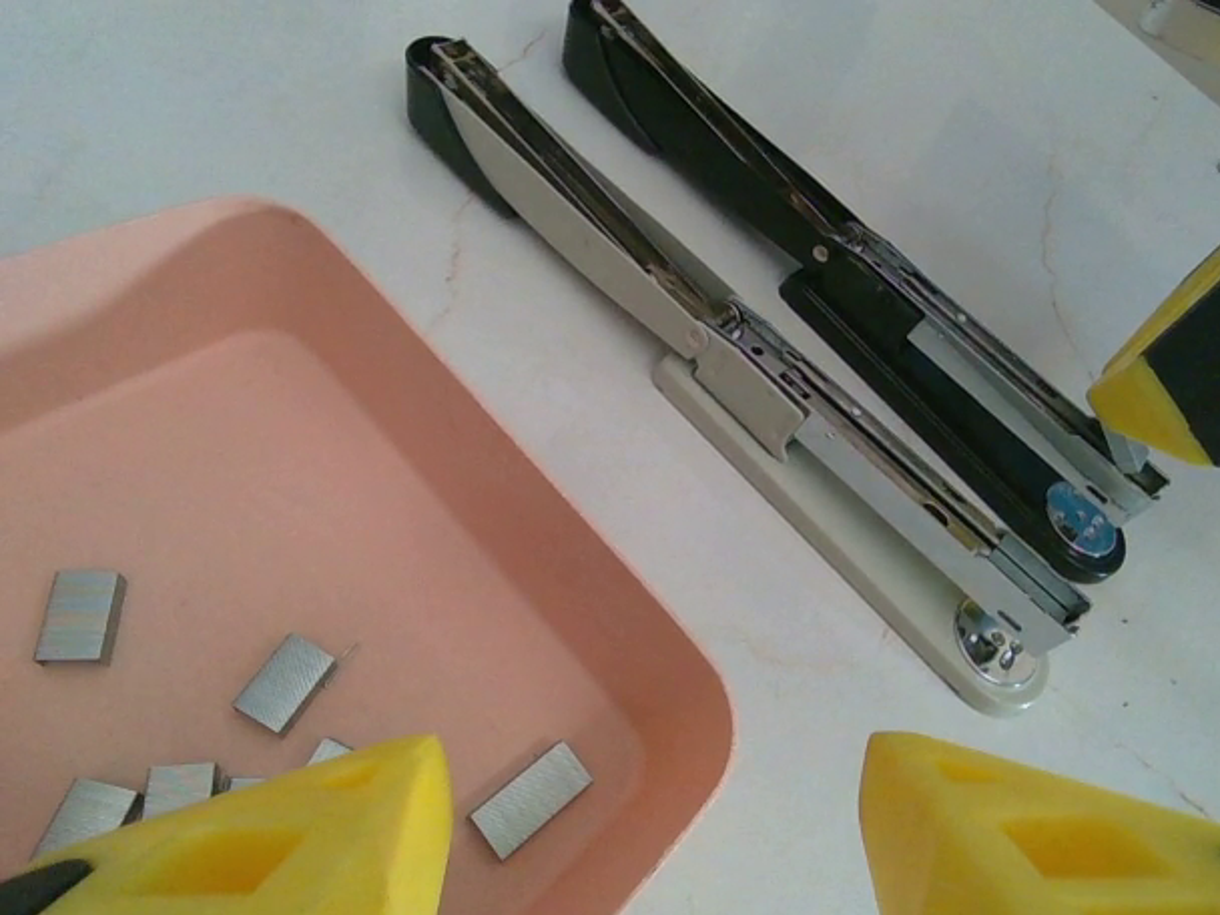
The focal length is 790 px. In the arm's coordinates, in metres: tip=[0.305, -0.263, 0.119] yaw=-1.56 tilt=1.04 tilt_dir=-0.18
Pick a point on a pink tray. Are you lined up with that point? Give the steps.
Pink tray: at (663, 663)
Spot straight below the gripper: (524, 868)
Gap right in the picture ≈ 0.023 m
Gap up in the picture ≈ 0.039 m
Picture right, in the arm's axes = (cos(yaw), sin(yaw)) = (cos(-1.56), sin(-1.56)) = (0.011, -1.000)
Picture up, in the arm's axes = (-sin(yaw), cos(yaw)) = (1.000, 0.011)
Move = gap right × picture right + gap up × picture up = 0.023 × (0.011, -1.000) + 0.039 × (1.000, 0.011) = (0.039, -0.023) m
Target = tip + move = (0.305, -0.263) + (0.039, -0.023) = (0.344, -0.286) m
Length of the move = √(0.039² + (-0.023)²) = 0.045 m
Lined up (within 0.02 m)? 0.045 ≥ 0.02, so no
